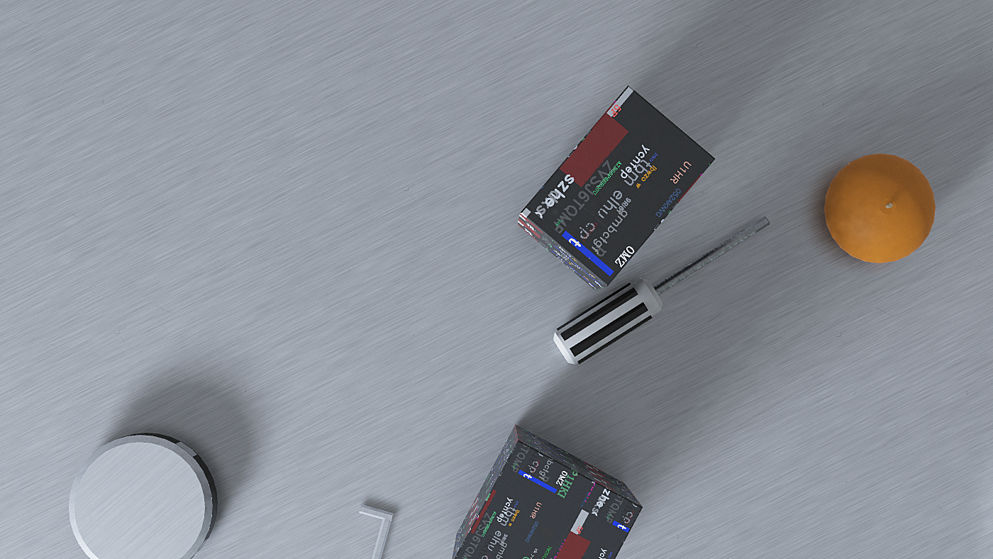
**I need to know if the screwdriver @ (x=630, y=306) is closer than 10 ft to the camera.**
Yes

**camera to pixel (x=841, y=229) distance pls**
~4.7 ft

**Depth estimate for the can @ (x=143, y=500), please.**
~4.7 ft

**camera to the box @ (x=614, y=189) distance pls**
~4.3 ft

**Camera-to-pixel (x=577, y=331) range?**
~4.8 ft

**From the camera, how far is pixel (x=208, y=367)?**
~4.9 ft

